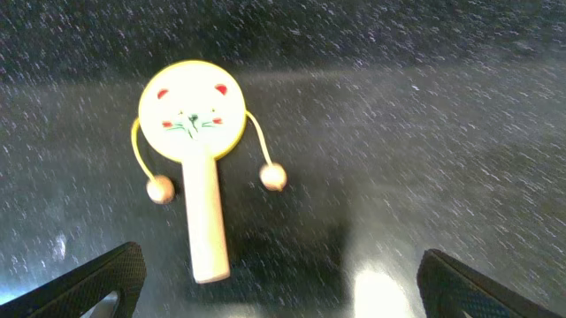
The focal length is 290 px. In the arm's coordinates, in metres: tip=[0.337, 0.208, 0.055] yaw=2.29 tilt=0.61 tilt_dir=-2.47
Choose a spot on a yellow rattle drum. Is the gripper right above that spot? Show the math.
Yellow rattle drum: at (199, 168)
Where the gripper would land: (279, 234)
Gap right in the image ≈ -0.036 m
Gap up in the image ≈ 0.030 m
Image right, in the arm's axes = (cos(yaw), sin(yaw)) = (cos(2.29), sin(2.29)) = (-0.659, 0.752)
Image up, in the arm's axes = (-sin(yaw), cos(yaw)) = (-0.752, -0.659)
Move = gap right * image right + gap up * image up = -0.036 * (-0.659, 0.752) + 0.030 * (-0.752, -0.659) = (0.001, -0.047) m
Target = tip + move = (0.337, 0.208) + (0.001, -0.047) = (0.338, 0.161) m
Distance to move = sqrt(0.001^2 + (-0.047)^2) = 0.047 m
Lined up (within 0.02 m)? 0.047 >= 0.02, so no
